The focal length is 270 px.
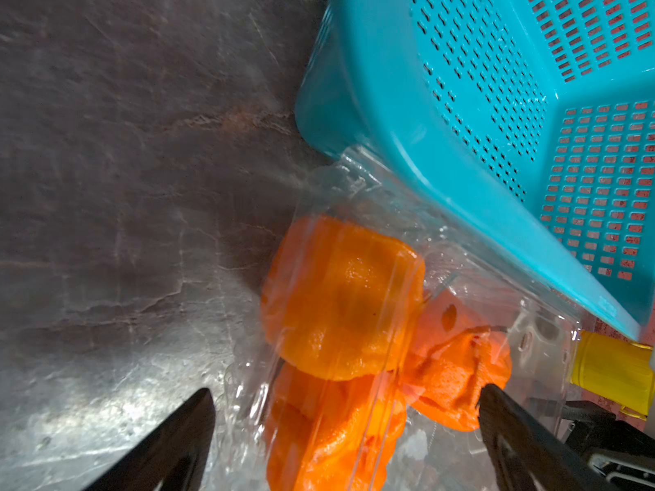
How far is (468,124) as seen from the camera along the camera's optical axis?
0.704 feet

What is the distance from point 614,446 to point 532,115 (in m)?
0.279

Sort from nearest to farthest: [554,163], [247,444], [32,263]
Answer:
[32,263], [247,444], [554,163]

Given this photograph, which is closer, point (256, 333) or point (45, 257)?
point (45, 257)

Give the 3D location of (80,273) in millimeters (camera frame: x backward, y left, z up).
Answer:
(-109, 91, -10)

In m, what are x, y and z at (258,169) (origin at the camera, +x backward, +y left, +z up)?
(-0.138, 0.034, 0.035)

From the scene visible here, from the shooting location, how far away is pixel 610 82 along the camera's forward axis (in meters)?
0.260

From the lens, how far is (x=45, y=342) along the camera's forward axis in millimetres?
106

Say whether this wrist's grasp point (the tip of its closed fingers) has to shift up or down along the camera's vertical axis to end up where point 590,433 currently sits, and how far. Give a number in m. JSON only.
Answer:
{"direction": "down", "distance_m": 0.082}

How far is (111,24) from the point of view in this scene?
105mm

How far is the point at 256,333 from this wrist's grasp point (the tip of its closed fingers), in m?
0.069

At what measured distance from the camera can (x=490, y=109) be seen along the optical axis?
0.752 ft

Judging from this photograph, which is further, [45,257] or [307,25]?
[307,25]

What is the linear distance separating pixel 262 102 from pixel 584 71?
0.337 m

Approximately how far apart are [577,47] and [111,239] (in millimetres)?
391

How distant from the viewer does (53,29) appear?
9.8 centimetres

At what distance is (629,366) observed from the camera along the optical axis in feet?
1.251

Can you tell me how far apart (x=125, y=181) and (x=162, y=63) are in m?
0.046

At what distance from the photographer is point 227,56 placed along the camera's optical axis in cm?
12.5

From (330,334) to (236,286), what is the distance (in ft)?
0.189

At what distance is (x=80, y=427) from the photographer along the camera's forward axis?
114mm

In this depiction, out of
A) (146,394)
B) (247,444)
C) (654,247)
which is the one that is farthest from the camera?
(654,247)

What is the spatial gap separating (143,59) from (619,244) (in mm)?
372

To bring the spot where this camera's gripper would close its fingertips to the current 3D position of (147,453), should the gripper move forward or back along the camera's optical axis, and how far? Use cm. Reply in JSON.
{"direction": "back", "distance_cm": 2.5}

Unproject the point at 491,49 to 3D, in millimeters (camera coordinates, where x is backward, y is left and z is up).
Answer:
(-222, -139, 156)

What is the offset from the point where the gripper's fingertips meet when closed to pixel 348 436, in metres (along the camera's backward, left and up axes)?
(-0.014, -0.002, -0.021)
